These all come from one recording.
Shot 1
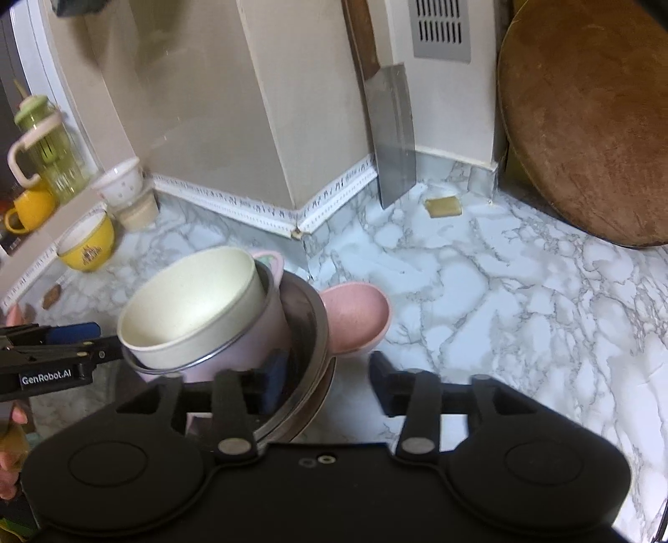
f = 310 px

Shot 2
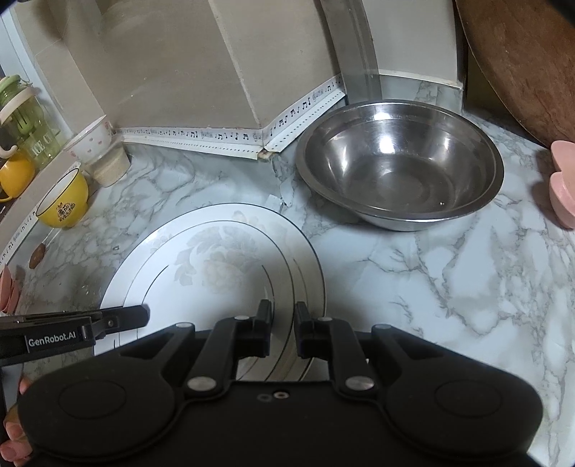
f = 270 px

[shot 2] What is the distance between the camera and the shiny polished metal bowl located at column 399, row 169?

roughly 0.262 metres

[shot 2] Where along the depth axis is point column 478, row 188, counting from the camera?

roughly 0.175 metres

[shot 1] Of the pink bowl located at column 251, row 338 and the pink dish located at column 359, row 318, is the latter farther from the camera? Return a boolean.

true

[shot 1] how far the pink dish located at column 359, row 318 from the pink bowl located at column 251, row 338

roughly 0.113 metres

